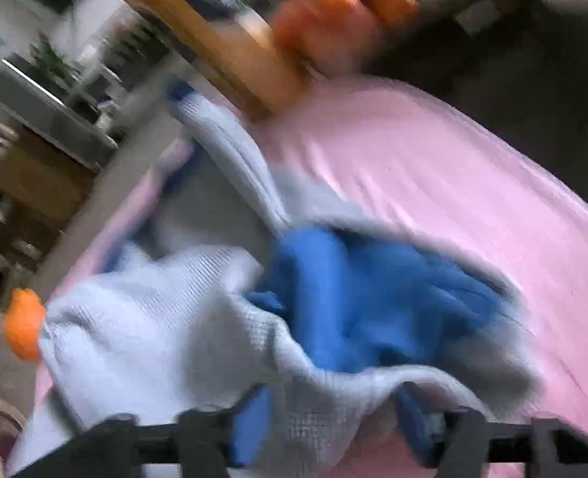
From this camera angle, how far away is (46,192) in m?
1.98

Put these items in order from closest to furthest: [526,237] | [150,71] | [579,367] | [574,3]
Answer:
[579,367]
[526,237]
[574,3]
[150,71]

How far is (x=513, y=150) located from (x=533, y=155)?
0.02 meters

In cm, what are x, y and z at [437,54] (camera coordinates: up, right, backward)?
(18.5, 13.4, -34.2)

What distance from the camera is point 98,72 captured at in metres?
1.92

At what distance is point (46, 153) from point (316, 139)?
2.20 m

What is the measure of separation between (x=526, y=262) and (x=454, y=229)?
54 mm

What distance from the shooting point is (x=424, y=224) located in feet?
0.84

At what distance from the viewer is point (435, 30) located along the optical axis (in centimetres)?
33.3

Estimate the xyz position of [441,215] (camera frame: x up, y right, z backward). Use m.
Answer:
(0.017, 0.097, -0.253)

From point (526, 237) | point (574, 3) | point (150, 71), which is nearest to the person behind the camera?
point (526, 237)

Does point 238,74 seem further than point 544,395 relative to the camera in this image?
Yes

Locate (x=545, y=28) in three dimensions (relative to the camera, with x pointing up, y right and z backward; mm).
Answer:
(214, 229, -285)

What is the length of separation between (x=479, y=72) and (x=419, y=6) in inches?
3.38

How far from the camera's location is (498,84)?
28.3cm

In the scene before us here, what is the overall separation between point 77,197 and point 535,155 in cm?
234.6

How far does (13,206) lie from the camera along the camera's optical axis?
1.96 metres

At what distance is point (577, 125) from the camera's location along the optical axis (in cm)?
21.9

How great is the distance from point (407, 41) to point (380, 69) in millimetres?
39

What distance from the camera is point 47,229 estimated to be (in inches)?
83.09

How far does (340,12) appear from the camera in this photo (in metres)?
0.32

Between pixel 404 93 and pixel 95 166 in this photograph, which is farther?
pixel 95 166
